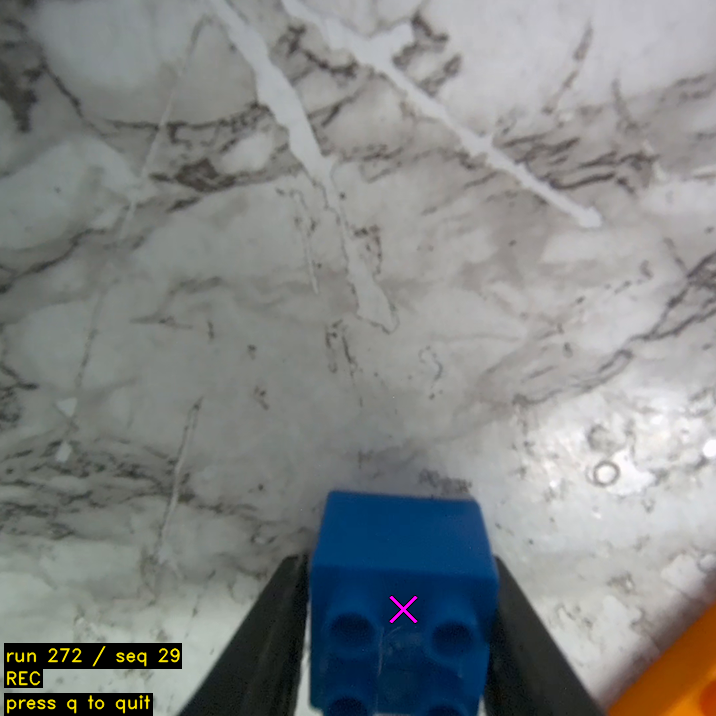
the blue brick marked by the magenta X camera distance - 7.0cm.
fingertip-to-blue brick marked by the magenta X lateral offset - 0.3cm right.
